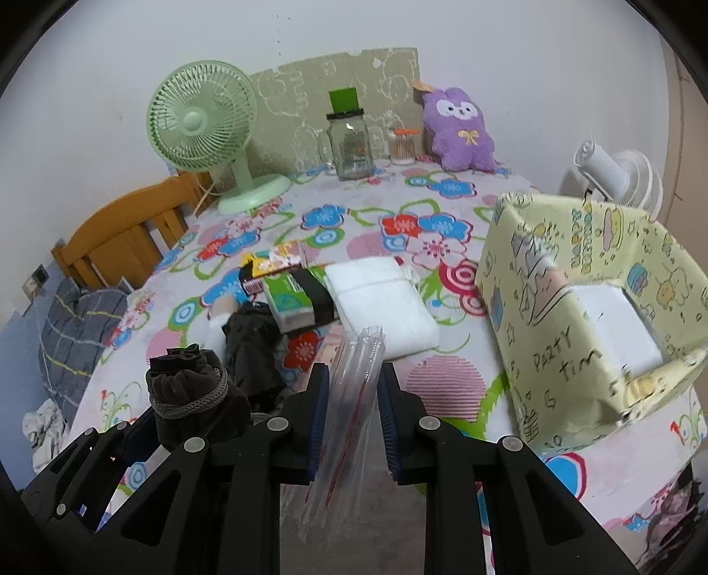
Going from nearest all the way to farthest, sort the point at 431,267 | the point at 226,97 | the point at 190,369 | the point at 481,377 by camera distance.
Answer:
the point at 190,369 → the point at 481,377 → the point at 431,267 → the point at 226,97

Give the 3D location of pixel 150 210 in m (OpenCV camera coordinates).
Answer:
(-0.592, -0.274, 0.608)

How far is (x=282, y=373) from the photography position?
20.8 centimetres

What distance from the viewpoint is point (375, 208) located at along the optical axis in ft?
1.260

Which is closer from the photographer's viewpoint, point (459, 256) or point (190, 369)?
point (190, 369)

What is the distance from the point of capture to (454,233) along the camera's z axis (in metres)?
0.308

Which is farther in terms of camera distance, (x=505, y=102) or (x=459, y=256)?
(x=505, y=102)

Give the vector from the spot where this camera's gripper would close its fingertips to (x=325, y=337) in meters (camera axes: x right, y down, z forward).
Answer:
(-0.022, -0.009, 0.088)

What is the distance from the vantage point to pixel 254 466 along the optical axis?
0.059m

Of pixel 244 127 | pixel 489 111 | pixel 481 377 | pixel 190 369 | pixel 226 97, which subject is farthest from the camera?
pixel 489 111

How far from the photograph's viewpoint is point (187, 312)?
28.9 centimetres

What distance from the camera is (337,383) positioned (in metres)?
0.113

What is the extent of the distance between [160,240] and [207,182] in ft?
0.960

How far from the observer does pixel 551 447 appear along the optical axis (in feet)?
0.315

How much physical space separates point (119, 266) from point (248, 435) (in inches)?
42.29

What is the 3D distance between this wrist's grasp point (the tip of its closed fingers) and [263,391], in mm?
78

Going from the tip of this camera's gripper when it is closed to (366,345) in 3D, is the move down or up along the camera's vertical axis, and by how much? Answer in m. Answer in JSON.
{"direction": "up", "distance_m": 0.019}

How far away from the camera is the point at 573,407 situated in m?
0.079

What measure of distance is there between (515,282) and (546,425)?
0.273 feet

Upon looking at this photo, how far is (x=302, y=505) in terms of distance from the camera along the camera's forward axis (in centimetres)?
10.6

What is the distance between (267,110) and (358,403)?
0.661m

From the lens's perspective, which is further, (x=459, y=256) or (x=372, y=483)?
(x=459, y=256)

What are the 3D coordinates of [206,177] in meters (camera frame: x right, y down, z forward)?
(-0.379, -0.330, 0.584)

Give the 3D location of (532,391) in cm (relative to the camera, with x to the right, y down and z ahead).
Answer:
(9.9, 4.9, 12.1)

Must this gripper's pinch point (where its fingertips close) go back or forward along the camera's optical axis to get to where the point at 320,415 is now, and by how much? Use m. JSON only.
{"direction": "back", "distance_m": 0.041}

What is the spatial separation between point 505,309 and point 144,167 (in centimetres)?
88.8

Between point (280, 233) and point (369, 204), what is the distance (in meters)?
0.143
